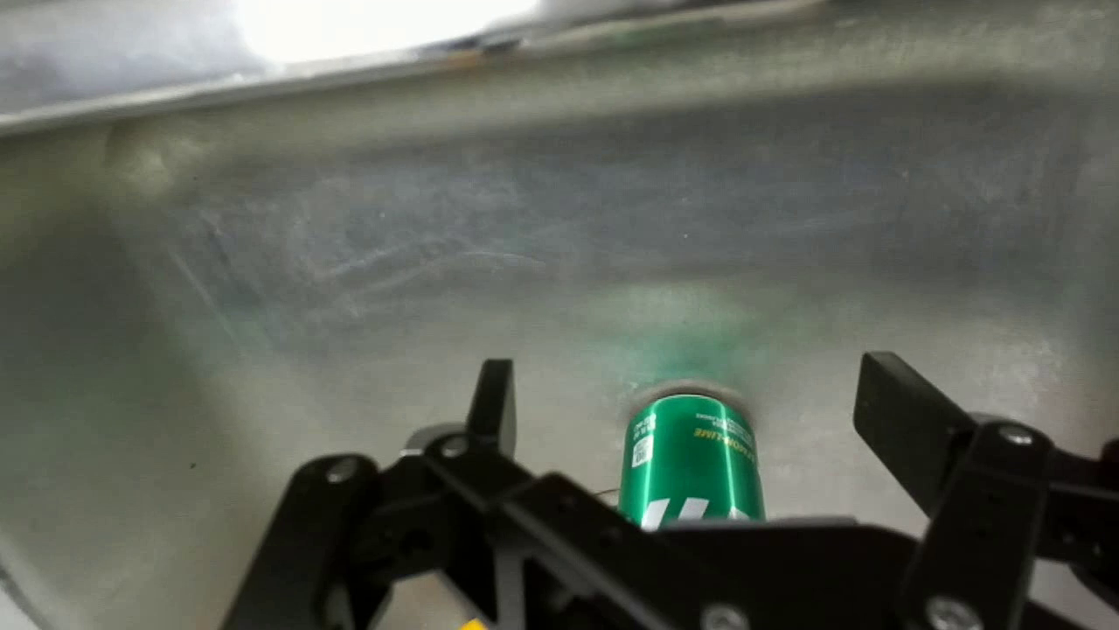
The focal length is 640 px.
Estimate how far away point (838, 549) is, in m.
0.091
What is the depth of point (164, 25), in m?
0.191
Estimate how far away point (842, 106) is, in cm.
19.2
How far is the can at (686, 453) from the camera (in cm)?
23.4
